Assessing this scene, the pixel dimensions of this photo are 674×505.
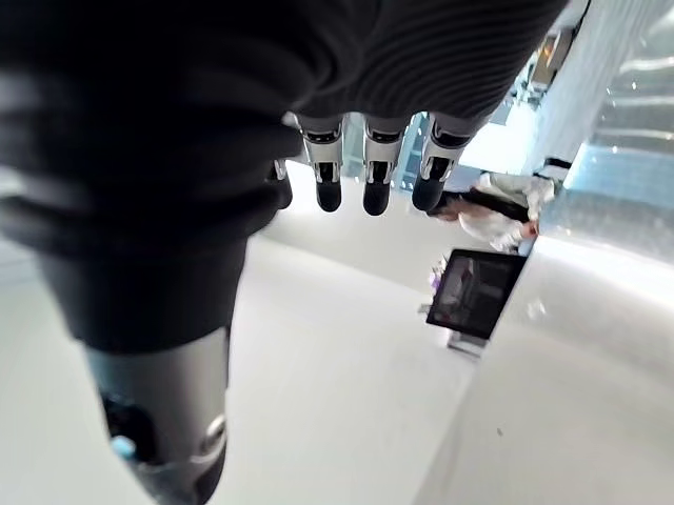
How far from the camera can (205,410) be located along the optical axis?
70mm

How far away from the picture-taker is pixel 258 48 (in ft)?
0.147

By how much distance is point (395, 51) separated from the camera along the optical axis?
0.225ft

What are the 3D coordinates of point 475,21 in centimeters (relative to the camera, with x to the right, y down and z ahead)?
(2.9, -4.7, 6.2)

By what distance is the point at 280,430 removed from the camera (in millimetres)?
890

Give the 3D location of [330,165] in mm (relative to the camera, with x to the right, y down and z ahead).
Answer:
(1, -52, 167)

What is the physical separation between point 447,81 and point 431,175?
94mm

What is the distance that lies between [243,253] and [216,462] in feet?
0.174

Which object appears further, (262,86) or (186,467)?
(186,467)

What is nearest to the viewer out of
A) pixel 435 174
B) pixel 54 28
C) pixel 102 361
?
pixel 54 28

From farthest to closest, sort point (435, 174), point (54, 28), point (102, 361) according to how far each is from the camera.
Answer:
point (435, 174)
point (102, 361)
point (54, 28)

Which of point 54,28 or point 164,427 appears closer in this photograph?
point 54,28

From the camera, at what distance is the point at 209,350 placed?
0.215 feet

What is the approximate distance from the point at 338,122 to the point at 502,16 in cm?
7.8

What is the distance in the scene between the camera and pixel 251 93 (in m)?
0.048

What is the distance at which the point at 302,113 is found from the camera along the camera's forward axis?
0.102 metres

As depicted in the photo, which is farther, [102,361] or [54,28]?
[102,361]

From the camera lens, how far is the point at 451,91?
0.079 m

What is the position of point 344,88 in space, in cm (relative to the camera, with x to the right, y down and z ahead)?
(0.4, -4.4, 7.9)

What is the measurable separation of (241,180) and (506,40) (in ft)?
0.203

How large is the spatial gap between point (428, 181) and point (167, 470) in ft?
0.539

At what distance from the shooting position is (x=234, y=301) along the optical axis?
68 millimetres
